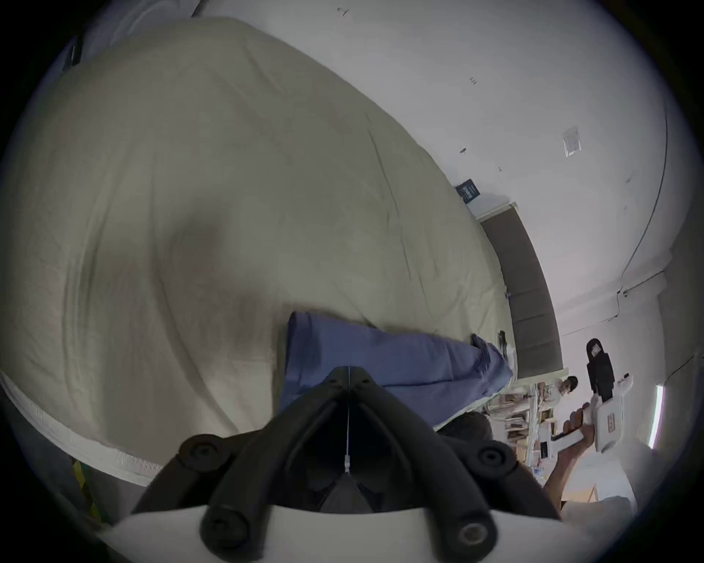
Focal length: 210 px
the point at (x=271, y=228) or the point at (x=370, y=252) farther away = point at (x=370, y=252)
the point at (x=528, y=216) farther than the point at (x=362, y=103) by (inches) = 28.5
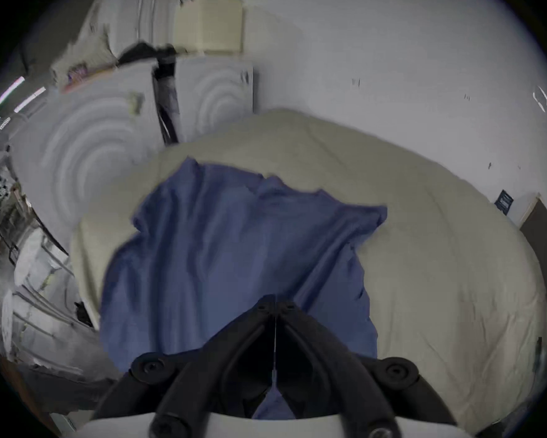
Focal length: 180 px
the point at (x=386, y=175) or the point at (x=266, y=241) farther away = point at (x=386, y=175)
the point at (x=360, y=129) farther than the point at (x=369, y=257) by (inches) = 25.1
